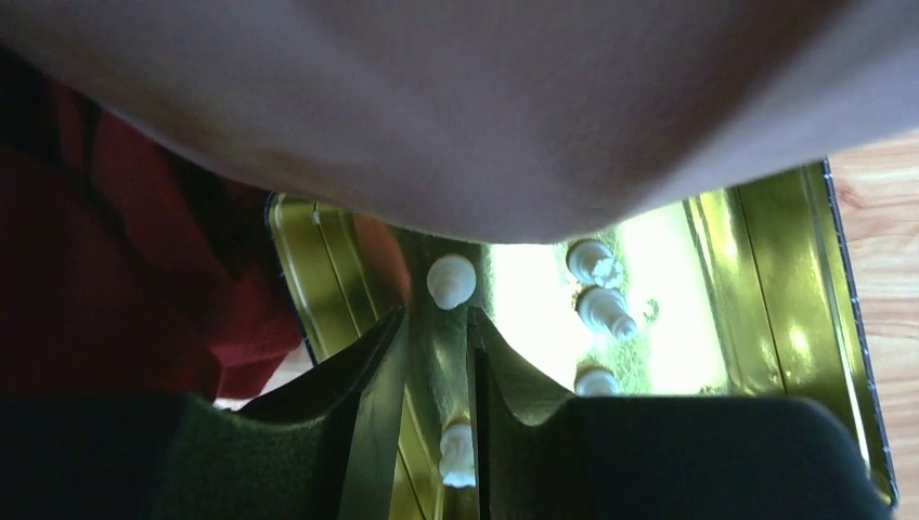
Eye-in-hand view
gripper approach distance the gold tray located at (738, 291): 3.4 cm
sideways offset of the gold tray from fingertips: Right 12.5 cm
